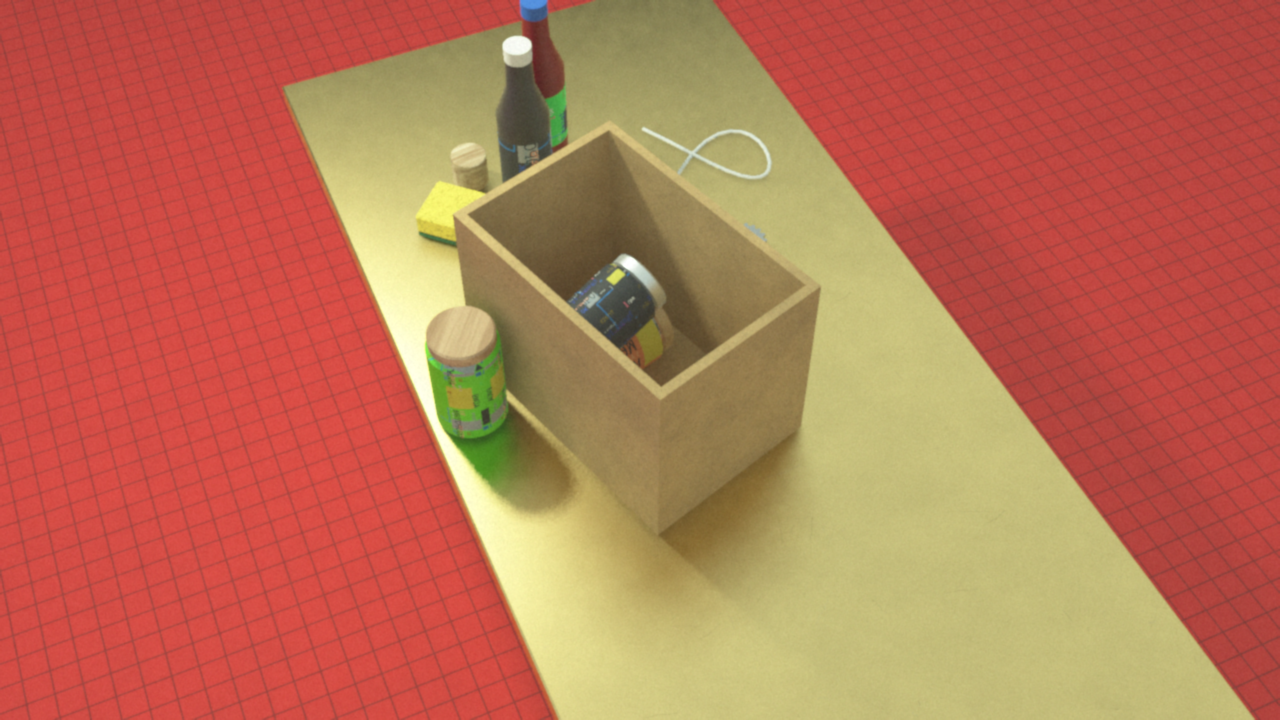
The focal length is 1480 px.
Query: At what distance from the camera does the jar at (466,371) appear?
Result: Approximately 144 cm.
Query: farther from camera: the bottle at (521,113) or pixel (146,651)?
Result: I'd go with pixel (146,651).
Query: Report the depth value at pixel (461,396).
Result: 147 cm or so.
Query: Is pixel (471,385) farther from the camera than the cylinder at (470,166), or is it the other way around?
Result: The cylinder at (470,166) is further away.
Query: camera to pixel (532,233) distance pls
Result: It's roughly 152 cm from the lens.
Query: whether pixel (727,279) is farther from the viewer than pixel (15,27)
Return a boolean.
Result: False
